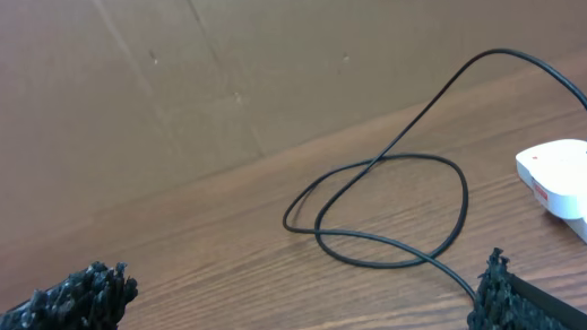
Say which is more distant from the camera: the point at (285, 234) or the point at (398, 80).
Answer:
the point at (398, 80)
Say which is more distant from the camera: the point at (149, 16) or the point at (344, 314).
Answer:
the point at (149, 16)
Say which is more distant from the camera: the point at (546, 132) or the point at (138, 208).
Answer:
the point at (138, 208)
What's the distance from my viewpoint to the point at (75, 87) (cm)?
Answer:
63.3 cm
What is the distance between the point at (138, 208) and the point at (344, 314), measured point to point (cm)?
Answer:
51.0 cm
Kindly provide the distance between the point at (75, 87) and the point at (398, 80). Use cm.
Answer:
54.7 cm
